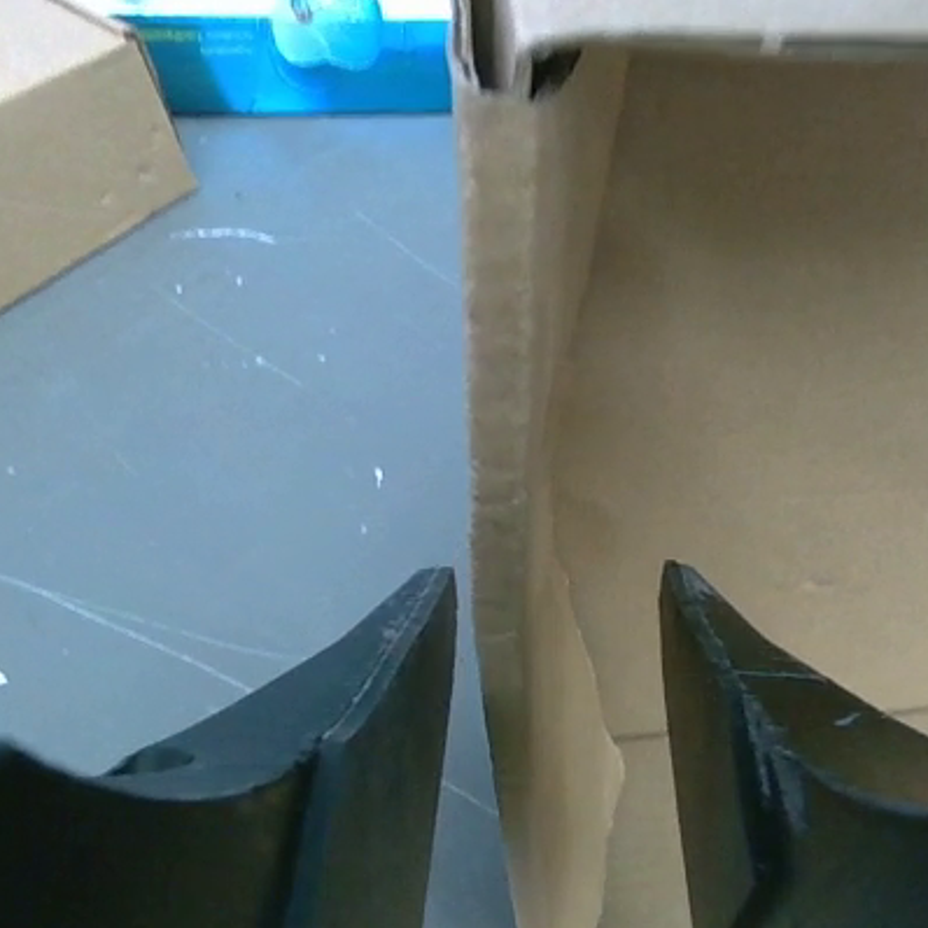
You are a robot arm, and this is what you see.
how far do the fingers have to go forward to get to the paper box at (719, 367)
Reply in plain English.
About 4.8 centimeters.

Straight-line distance, gripper fingertips to the blue carton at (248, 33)? Reply in plain English.
The gap is 32.3 centimeters.

to reach the paper box at (719, 367) do the jaws go right? True or false?
True.

